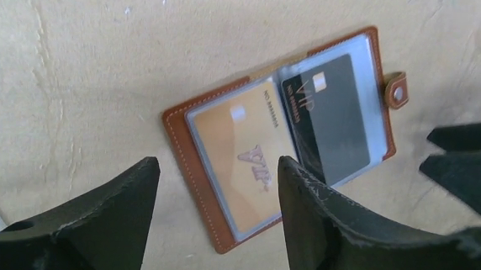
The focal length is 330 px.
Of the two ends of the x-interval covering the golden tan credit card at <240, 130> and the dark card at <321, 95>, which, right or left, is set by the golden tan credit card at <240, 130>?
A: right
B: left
B
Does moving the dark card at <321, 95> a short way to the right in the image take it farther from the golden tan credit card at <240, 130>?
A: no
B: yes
B
